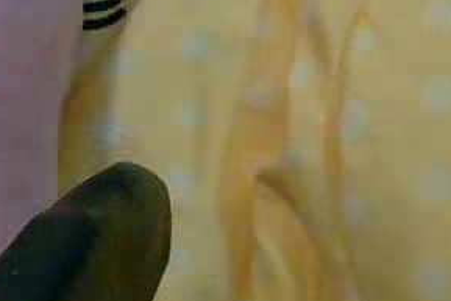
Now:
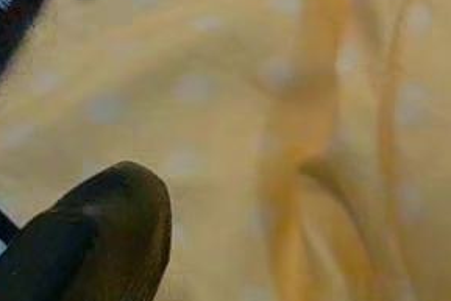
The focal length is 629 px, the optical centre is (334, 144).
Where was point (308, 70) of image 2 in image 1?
[266, 85]
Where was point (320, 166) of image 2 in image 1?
[274, 175]
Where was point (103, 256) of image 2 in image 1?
on the gripper
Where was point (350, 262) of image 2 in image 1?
[301, 266]
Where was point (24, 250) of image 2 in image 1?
on the gripper
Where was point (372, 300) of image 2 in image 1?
out of view
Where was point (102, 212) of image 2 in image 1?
on the gripper
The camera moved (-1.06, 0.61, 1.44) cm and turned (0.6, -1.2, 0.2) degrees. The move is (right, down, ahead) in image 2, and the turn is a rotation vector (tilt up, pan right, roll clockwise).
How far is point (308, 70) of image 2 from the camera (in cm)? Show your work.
Match in image 1: (266, 85)
Lens distortion: small
Without the rotation = (266, 85) rotated by (-0.6, 1.2, -0.2) degrees = (279, 92)
Disparity in x = 279 - 308 = -29 px
Pixels from centre = 279 - 334 = -55 px
Depth = (focal length * move right - pixels from centre * move ahead) / disparity = (629 * (-1.06) - (-55) * 1.44) / (-29) = (-666.74 - (-79.2)) / (-29) = -587.54 / (-29) = 20.3 cm
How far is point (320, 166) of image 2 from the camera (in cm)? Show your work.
Match in image 1: (274, 175)
Lens distortion: small
Without the rotation = (274, 175) rotated by (-0.6, 1.2, -0.2) degrees = (287, 182)
Disparity in x = 287 - 320 = -33 px
Pixels from centre = 287 - 334 = -47 px
Depth = (focal length * move right - pixels from centre * move ahead) / disparity = (629 * (-1.06) - (-47) * 1.44) / (-33) = (-666.74 - (-67.68)) / (-33) = -599.06 / (-33) = 18.2 cm
